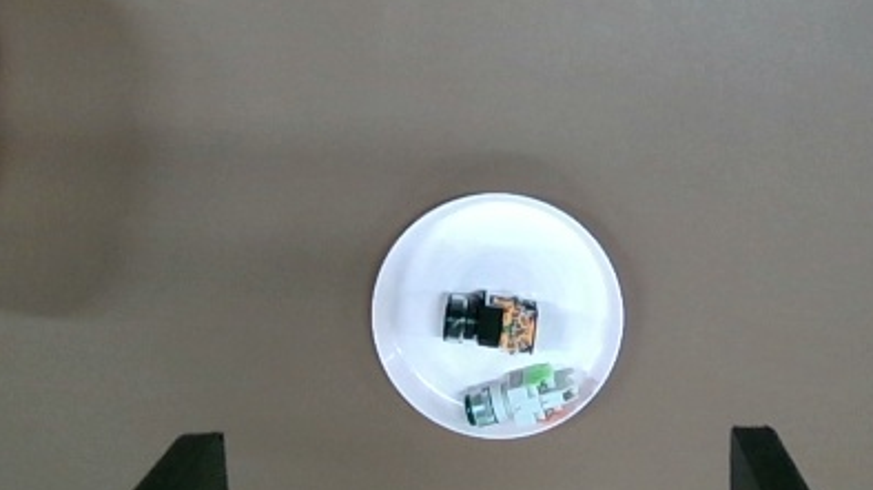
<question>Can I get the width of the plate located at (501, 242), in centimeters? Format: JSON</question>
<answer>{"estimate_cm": 18.3}</answer>
